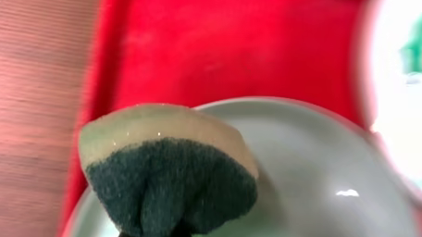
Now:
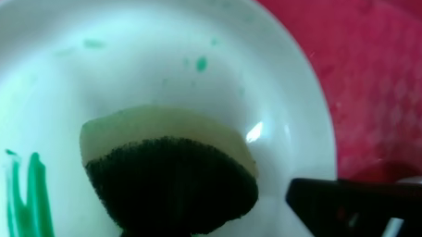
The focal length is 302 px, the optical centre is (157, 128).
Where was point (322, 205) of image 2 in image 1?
moved
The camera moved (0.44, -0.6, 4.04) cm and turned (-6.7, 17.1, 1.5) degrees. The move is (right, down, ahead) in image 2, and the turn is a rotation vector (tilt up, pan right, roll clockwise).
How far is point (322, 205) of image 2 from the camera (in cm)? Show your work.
Match in image 1: it moved, so can't triangulate
Depth by eye ≈ 14.4 cm
